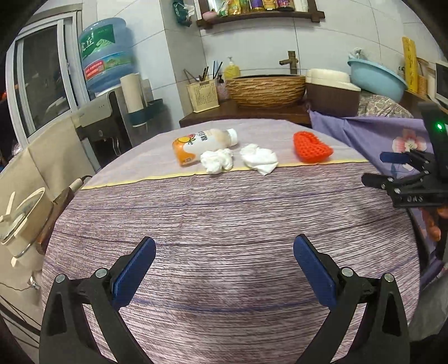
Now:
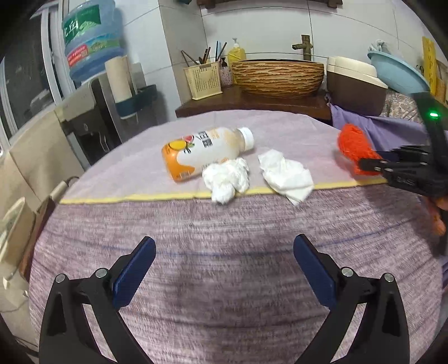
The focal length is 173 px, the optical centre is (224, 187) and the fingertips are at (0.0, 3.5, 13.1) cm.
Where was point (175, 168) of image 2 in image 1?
[182, 155]
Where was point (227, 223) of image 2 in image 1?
[216, 187]
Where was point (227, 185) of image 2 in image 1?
[216, 162]
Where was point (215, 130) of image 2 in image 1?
[209, 130]
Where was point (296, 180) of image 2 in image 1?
[264, 158]
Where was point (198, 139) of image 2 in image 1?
[198, 136]
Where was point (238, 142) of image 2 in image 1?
[226, 138]
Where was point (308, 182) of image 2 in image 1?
[273, 160]
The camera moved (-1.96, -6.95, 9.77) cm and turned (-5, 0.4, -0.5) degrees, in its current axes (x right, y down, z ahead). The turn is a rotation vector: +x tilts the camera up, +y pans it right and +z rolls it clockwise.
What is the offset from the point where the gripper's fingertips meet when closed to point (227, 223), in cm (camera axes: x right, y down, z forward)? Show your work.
Match in image 1: (216, 187)
Lens distortion: small
Corrected for the turn = (216, 187) rotated by (5, -0.4, 0.5) degrees = (215, 172)
Disparity in y = 172 - 223 = -51 px
Pixels from centre = 172 - 187 = -15 px
Depth = (focal length × move down - pixels from centre × move ahead) / disparity = (173 × (-6.95) - (-15) × 9.77) / (-51) = (-1202.35 - (-146.55)) / (-51) = -1055.8 / (-51) = 20.7 cm
Right of the camera = (x - centre x) × depth / focal length = (227 - 224) × 20.7 / 173 = 0.4 cm
Down from the camera = (y - centre y) × depth / focal length = (223 - 187) × 20.7 / 173 = 4.3 cm
Offset = (right, down, depth) - fingertips = (0.4, 4.3, 20.7) - (0.0, 3.5, 13.1) = (0.4, 0.8, 7.6) cm
Between the fingers? no
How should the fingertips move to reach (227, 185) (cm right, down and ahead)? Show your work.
Match in image 1: (216, 162)
Lens distortion: small
Corrected for the turn = (216, 162) rotated by (5, -0.4, 0.5) degrees = (215, 146)
Disparity in y = 146 - 185 = -39 px
Pixels from centre = 146 - 187 = -41 px
Depth = (focal length × move down - pixels from centre × move ahead) / disparity = (173 × (-6.95) - (-41) × 9.77) / (-39) = (-1202.35 - (-400.57)) / (-39) = -801.78 / (-39) = 20.6 cm
Right of the camera = (x - centre x) × depth / focal length = (227 - 224) × 20.6 / 173 = 0.4 cm
Down from the camera = (y - centre y) × depth / focal length = (185 - 187) × 20.6 / 173 = -0.2 cm
Offset = (right, down, depth) - fingertips = (0.4, -0.2, 20.6) - (0.0, 3.5, 13.1) = (0.4, -3.7, 7.5) cm
Between the fingers? no
